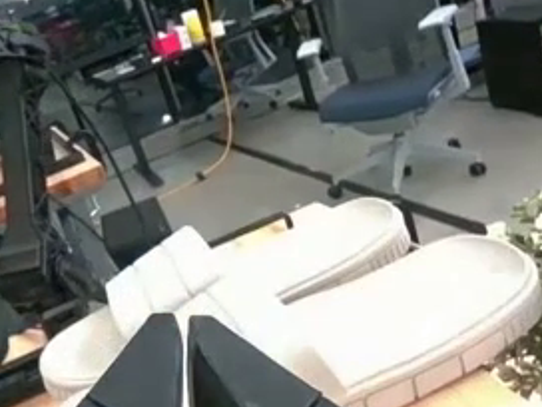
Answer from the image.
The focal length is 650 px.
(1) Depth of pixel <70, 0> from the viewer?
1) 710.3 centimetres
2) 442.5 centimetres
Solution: 2
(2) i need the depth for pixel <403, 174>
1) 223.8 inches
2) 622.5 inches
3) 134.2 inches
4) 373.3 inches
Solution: 3
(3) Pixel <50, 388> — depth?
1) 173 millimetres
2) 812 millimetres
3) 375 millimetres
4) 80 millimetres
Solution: 3
